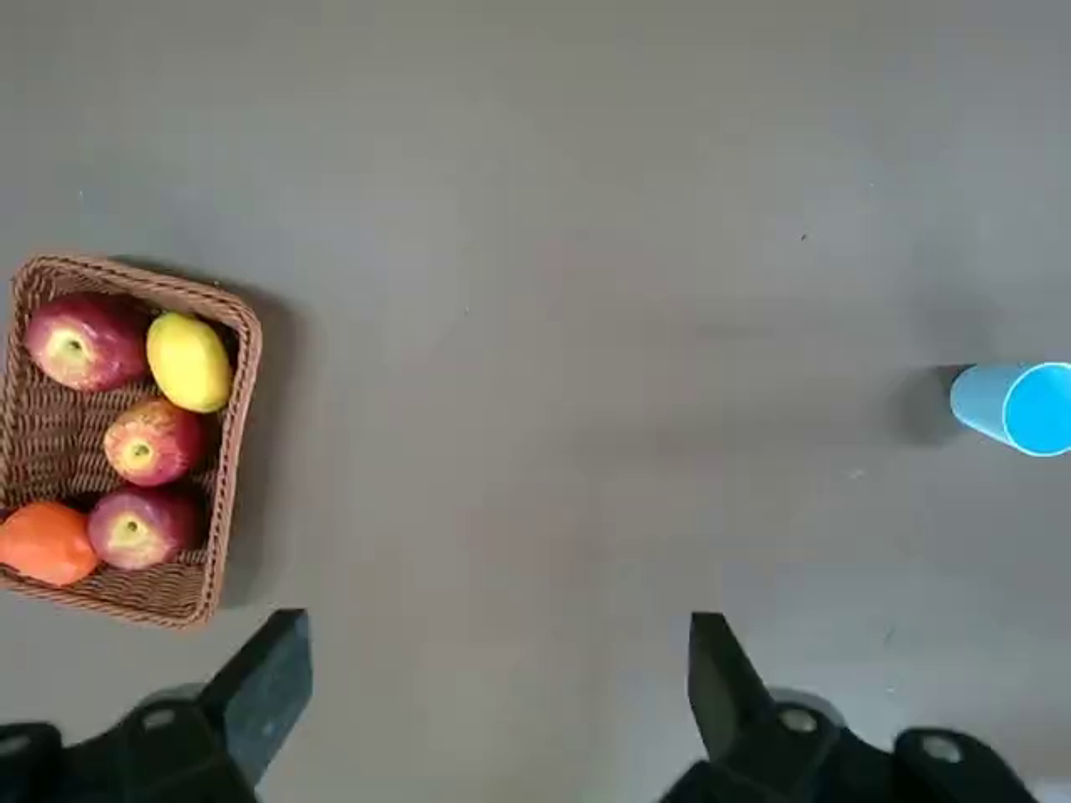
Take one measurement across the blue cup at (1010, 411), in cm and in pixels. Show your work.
Actual size ≈ 6.6 cm
Endpoints: (1010, 365), (1010, 445)
Apparent size = 445 − 365 = 80 px
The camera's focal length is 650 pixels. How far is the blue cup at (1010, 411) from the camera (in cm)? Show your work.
Distance = focal length × actual size ÷ apparent size = 650 × 6.6 ÷ 80 = 53.6 cm
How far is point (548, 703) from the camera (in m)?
0.65
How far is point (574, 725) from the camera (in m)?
0.65
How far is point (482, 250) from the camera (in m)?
0.57
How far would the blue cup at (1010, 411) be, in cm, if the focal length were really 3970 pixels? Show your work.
Distance = focal length × actual size ÷ apparent size = 3970 × 6.6 ÷ 80 = 327.5 cm
